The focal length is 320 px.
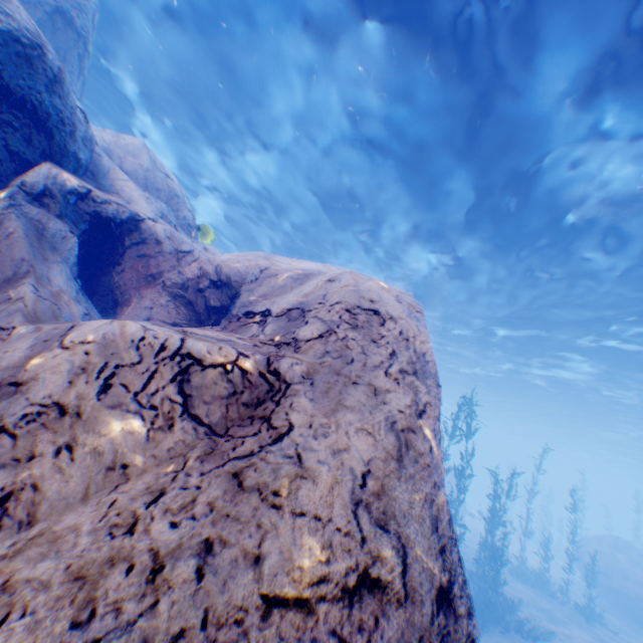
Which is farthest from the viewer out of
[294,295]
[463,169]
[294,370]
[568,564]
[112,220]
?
[568,564]

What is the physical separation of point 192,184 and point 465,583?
1913 cm

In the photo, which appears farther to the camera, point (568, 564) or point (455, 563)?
point (568, 564)

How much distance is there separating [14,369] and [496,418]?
173ft

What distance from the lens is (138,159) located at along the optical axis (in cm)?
758

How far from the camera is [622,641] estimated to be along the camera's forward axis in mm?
13672

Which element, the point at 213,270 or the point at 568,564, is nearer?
the point at 213,270

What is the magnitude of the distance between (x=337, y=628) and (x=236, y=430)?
49.0 inches

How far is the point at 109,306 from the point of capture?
5160 mm

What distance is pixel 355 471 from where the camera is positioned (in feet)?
6.77

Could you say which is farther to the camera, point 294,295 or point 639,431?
point 639,431

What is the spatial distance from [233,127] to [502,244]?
1146cm

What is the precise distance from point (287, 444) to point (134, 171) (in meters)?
7.84

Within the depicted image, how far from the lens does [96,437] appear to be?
202 cm

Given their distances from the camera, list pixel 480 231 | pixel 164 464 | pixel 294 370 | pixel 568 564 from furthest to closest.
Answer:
pixel 568 564 → pixel 480 231 → pixel 294 370 → pixel 164 464

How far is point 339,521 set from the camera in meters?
1.83

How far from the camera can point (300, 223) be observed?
1680cm

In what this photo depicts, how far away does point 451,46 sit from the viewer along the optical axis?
745cm

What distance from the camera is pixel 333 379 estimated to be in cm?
270

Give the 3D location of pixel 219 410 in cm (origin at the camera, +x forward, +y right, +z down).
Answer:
(242, -77, 67)

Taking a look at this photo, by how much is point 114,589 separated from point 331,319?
2.50 m

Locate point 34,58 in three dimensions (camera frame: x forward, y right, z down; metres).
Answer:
(3.86, -3.44, -3.15)

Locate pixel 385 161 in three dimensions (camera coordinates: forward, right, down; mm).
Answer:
(11148, 2212, -5557)
